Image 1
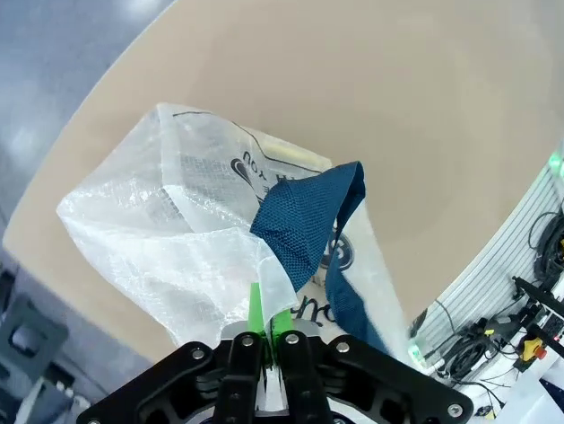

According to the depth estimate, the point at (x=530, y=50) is 39.9 cm from the camera.
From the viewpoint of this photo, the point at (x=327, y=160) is 38.8 cm away.
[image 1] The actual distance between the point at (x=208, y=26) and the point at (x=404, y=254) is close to 41.1 cm.
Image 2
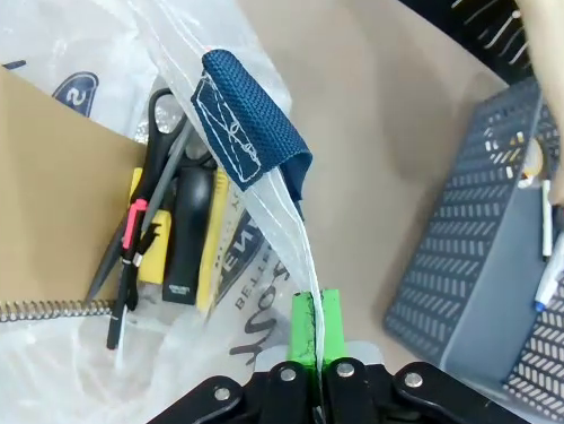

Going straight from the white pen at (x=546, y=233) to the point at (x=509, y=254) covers 5.9 cm.
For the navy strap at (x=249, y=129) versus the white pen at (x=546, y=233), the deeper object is the white pen.
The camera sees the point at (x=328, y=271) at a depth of 37.0 cm.
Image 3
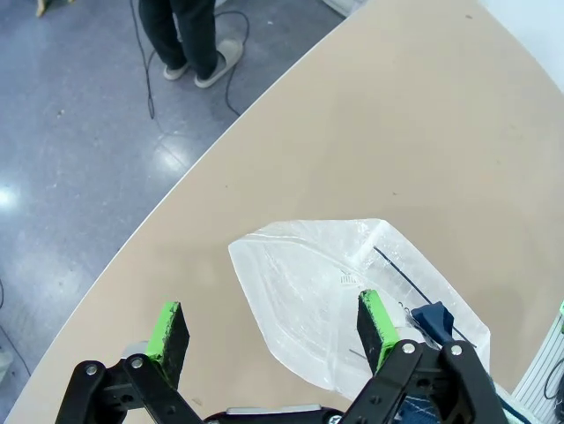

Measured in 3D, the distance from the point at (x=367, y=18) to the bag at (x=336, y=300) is 39.6 cm.
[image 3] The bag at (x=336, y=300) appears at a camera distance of 31.7 cm.
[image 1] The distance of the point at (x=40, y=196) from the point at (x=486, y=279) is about 99.6 cm.
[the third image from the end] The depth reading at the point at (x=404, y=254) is 46.6 cm.
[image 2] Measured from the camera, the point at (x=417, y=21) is 40.0 cm away.
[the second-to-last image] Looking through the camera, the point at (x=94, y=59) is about 35.7 cm away.
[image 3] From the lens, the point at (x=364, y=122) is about 37.6 cm away.
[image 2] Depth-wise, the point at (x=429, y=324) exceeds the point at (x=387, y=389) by 19.7 cm.
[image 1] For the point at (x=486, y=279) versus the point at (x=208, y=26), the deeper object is the point at (x=486, y=279).
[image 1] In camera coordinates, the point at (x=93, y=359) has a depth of 158.5 cm.
